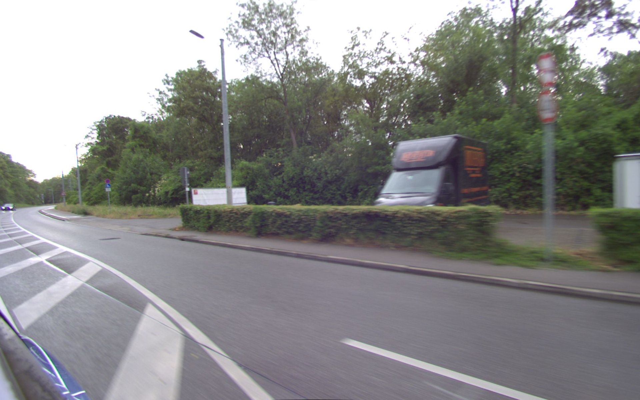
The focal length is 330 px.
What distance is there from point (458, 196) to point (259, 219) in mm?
6579

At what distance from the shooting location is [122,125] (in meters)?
51.9

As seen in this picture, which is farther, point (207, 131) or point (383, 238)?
point (207, 131)

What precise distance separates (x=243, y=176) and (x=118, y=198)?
22.5 meters

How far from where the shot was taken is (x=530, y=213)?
16.6m

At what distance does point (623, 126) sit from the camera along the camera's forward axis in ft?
51.2

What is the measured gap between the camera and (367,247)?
8.77 metres

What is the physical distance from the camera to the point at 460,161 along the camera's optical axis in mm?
10353

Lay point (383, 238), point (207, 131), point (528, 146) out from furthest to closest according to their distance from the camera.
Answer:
point (207, 131), point (528, 146), point (383, 238)

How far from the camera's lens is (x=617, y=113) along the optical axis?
648 inches

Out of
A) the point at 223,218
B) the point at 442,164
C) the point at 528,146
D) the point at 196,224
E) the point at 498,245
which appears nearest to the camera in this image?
the point at 498,245

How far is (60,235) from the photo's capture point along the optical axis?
16915 millimetres

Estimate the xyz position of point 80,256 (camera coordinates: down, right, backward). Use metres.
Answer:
(1.63, -6.80, -9.63)

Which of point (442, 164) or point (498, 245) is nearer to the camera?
point (498, 245)

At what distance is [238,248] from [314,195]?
1641 cm

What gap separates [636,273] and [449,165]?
211 inches

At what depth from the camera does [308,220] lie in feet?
33.4

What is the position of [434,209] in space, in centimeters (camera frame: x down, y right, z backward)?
(25, 277, -769)

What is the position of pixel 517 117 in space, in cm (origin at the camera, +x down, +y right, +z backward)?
(-431, 1098, -1806)

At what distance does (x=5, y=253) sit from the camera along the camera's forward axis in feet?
35.6

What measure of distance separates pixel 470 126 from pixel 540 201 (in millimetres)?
5113

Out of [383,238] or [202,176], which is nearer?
[383,238]

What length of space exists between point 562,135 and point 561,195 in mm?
4289
